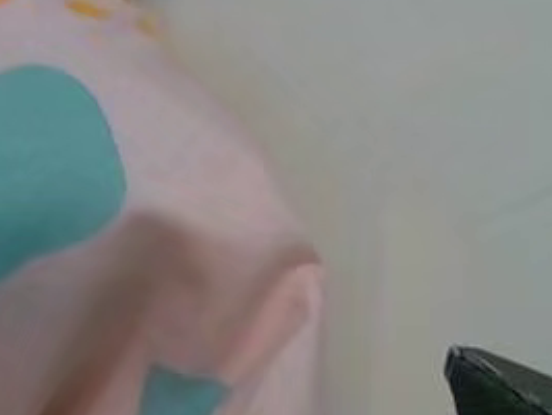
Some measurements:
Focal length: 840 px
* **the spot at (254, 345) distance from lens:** 18 centimetres
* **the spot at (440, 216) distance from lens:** 25 centimetres
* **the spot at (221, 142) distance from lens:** 19 centimetres
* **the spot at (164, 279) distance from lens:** 18 centimetres
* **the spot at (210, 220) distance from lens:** 17 centimetres
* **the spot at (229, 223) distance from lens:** 18 centimetres
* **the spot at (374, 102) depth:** 29 centimetres
